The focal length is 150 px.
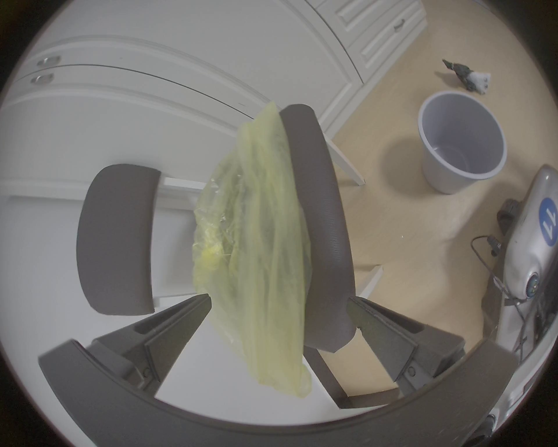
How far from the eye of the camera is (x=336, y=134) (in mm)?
611

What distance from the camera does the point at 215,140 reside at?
0.396 metres

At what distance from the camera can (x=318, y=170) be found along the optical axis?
0.595ft

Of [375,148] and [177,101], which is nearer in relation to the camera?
[177,101]

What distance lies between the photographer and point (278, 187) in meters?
0.174

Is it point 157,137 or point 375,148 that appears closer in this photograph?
point 157,137

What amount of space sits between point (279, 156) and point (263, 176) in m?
0.035

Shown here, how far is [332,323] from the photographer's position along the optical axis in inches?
5.82

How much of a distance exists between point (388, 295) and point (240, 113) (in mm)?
768

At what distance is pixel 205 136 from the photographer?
1.220ft

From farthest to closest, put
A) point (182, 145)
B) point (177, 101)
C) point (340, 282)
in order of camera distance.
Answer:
point (182, 145)
point (177, 101)
point (340, 282)

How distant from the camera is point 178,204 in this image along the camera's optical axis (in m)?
0.491

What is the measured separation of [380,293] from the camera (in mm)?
454

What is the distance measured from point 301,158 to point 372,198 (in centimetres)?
44.3

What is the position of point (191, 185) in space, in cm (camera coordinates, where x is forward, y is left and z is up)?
(41.6, 26.9, 11.9)

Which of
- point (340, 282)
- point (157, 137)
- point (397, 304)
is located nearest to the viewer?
point (340, 282)

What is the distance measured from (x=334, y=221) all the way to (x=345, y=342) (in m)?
0.147

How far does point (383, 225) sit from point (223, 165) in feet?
1.752

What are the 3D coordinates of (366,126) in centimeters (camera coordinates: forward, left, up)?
(51.3, -37.0, 41.3)

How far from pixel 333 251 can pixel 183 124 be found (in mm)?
460

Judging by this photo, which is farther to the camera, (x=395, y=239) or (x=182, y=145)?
(x=395, y=239)

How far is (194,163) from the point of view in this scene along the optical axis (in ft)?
1.362

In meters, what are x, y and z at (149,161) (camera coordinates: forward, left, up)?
(0.328, 0.372, 0.180)
